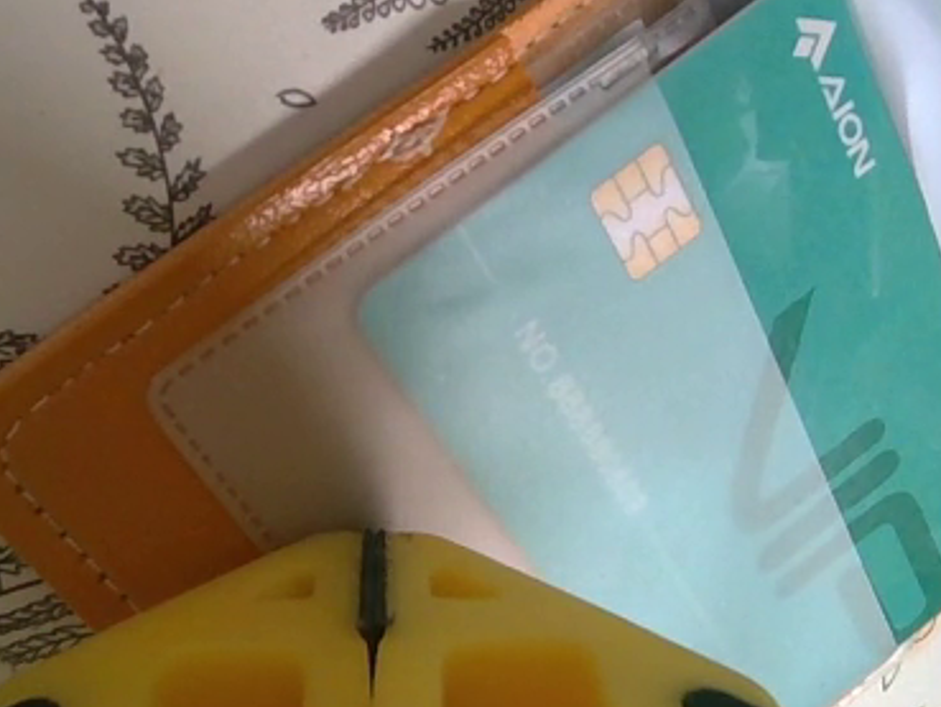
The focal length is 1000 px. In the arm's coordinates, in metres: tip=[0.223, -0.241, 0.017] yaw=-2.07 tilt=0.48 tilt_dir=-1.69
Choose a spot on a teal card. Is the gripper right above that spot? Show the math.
Teal card: at (725, 350)
Spot straight below the gripper: (343, 553)
Gap right in the picture ≈ 0.036 m
Gap up in the picture ≈ 0.019 m
Picture right, in the arm's axes = (cos(yaw), sin(yaw)) = (cos(-2.07), sin(-2.07)) = (-0.479, -0.878)
Picture up, in the arm's axes = (-sin(yaw), cos(yaw)) = (0.878, -0.479)
Move = gap right × picture right + gap up × picture up = 0.036 × (-0.479, -0.878) + 0.019 × (0.878, -0.479) = (-0.001, -0.041) m
Target = tip + move = (0.223, -0.241) + (-0.001, -0.041) = (0.222, -0.282) m
Distance to move = √((-0.001)² + (-0.041)²) = 0.041 m
Lined up (within 0.02 m)? 0.041 ≥ 0.02, so no
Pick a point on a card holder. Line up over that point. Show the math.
Card holder: at (113, 450)
Spot straight below the gripper: (343, 553)
Gap right in the picture ≈ -0.022 m
Gap up in the picture ≈ 0.019 m
Picture right, in the arm's axes = (cos(yaw), sin(yaw)) = (cos(-2.07), sin(-2.07)) = (-0.479, -0.878)
Picture up, in the arm's axes = (-sin(yaw), cos(yaw)) = (0.878, -0.479)
Move = gap right × picture right + gap up × picture up = -0.022 × (-0.479, -0.878) + 0.019 × (0.878, -0.479) = (0.027, 0.010) m
Target = tip + move = (0.223, -0.241) + (0.027, 0.010) = (0.250, -0.231) m
Distance to move = √(0.027² + 0.010²) = 0.029 m
Lined up to begin with (within 0.02 m)? 0.029 ≥ 0.02, so no
